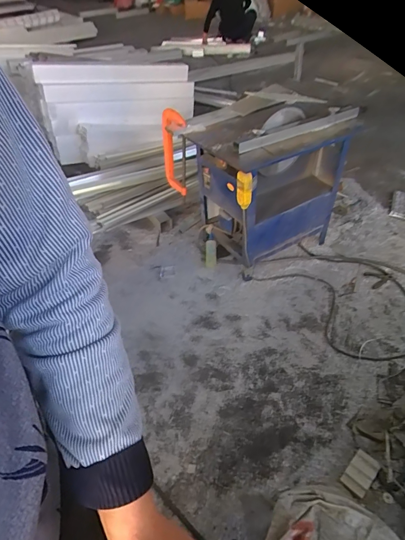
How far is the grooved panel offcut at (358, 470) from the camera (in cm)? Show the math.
Edge pixels: (371, 456), (350, 491)
Physical span ≈ 12.4 cm
Span in the image = √((371 - 350)² + (491 - 456)²) = 41 px
Focal length ≈ 350 px
Depth = focal length · physical span / span in the image = 350 · 12.4 / 41 = 105.9 cm
